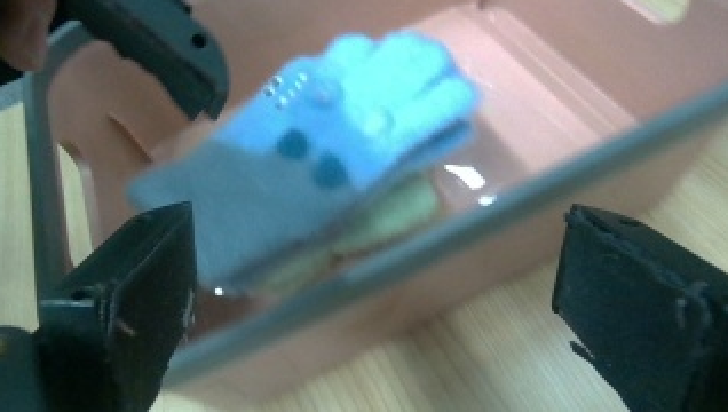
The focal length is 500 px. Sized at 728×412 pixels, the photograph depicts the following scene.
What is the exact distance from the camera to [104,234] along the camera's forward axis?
0.211 meters

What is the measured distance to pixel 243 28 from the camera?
272 millimetres

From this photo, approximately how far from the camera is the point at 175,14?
96mm

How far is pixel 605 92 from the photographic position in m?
0.268

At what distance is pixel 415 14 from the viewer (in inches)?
12.43

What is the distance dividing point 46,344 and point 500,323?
0.185 metres

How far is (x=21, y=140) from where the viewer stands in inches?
12.89

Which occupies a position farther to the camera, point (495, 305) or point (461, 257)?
point (495, 305)

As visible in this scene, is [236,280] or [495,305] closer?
[236,280]

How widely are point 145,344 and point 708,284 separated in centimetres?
7.8

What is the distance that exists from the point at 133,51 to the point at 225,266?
0.079m

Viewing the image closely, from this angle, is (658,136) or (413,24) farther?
(413,24)

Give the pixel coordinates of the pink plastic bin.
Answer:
(646, 111)

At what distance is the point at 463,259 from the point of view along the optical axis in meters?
0.173

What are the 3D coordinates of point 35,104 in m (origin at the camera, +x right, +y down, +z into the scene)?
(-0.146, -0.045, 0.209)

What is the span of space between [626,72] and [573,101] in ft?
0.091

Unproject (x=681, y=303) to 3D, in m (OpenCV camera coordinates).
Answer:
(0.042, 0.013, 0.069)

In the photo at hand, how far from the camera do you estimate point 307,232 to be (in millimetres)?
177
